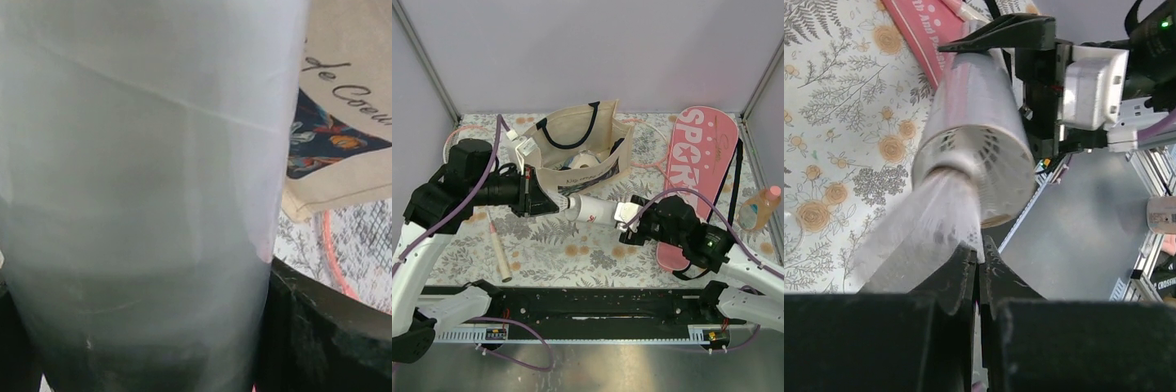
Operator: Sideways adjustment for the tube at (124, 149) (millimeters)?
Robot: Left 2 mm
